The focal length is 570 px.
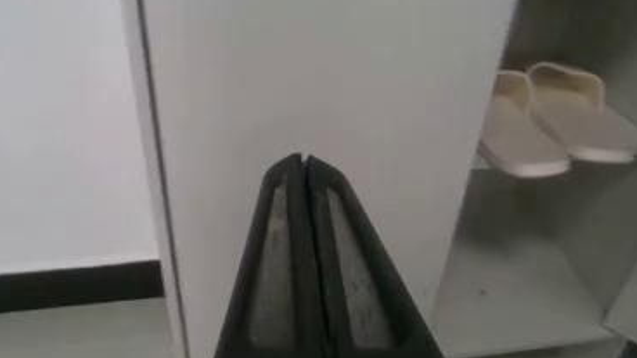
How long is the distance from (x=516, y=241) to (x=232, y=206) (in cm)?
36.6

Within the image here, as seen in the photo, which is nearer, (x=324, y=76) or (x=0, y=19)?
(x=324, y=76)

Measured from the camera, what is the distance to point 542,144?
450 mm

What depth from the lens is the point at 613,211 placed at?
51.6cm

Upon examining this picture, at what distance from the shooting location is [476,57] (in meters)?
0.315

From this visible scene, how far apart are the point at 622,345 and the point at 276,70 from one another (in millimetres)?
437

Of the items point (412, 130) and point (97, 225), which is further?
point (97, 225)

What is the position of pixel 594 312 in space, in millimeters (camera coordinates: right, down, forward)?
(249, 122, 538)

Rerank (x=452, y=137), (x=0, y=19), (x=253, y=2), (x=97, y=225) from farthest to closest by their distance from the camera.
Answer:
(x=97, y=225)
(x=0, y=19)
(x=452, y=137)
(x=253, y=2)

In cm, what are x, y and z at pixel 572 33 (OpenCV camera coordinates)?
(23.5, -13.6, 55.9)

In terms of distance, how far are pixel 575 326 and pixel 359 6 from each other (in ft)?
1.267

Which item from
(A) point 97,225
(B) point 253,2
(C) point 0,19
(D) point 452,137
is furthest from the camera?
(A) point 97,225

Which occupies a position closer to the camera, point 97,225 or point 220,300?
point 220,300

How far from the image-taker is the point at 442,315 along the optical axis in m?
0.524

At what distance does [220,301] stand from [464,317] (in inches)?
9.91

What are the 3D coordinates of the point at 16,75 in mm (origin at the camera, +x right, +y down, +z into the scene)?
(-261, -90, 464)

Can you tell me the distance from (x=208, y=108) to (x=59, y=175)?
300 mm

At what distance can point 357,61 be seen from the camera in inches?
11.77

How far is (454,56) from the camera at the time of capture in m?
0.311

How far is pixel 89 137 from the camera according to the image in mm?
506

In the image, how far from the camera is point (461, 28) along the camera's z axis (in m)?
0.303

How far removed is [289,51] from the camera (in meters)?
0.285

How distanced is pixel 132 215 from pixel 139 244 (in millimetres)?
38
